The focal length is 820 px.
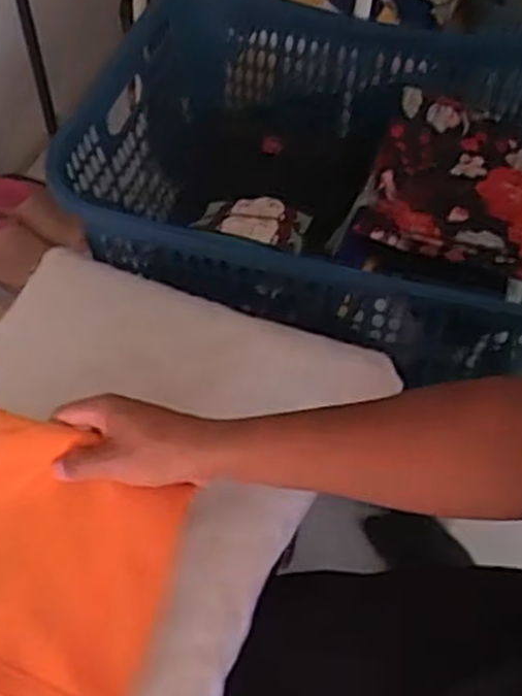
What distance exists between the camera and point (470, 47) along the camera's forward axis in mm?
1061

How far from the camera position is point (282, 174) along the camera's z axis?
45.58 inches

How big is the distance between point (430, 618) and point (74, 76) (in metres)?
1.670

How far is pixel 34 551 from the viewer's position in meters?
0.614

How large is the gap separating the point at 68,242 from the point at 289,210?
55.5 centimetres

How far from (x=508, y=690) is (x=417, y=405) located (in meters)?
0.185

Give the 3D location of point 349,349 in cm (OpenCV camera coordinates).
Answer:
(8.4, 0.1, 80.0)

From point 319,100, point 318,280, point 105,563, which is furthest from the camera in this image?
point 319,100

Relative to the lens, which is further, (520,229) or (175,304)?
(520,229)

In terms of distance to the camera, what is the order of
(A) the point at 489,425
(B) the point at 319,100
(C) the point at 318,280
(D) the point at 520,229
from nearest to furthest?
1. (A) the point at 489,425
2. (C) the point at 318,280
3. (D) the point at 520,229
4. (B) the point at 319,100

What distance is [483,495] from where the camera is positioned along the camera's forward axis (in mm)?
538

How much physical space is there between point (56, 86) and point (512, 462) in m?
1.728

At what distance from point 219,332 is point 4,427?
223mm

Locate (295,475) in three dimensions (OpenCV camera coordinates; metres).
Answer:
(0.024, 0.091, 0.588)

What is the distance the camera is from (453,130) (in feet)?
3.297

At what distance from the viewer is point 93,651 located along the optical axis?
0.585 m

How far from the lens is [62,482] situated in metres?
0.630

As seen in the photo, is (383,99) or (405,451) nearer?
(405,451)

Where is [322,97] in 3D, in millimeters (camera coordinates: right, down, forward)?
(79, -326, 1080)

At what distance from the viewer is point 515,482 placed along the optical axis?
0.521 meters

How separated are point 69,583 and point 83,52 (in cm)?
153.2

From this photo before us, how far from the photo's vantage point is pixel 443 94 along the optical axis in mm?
1016
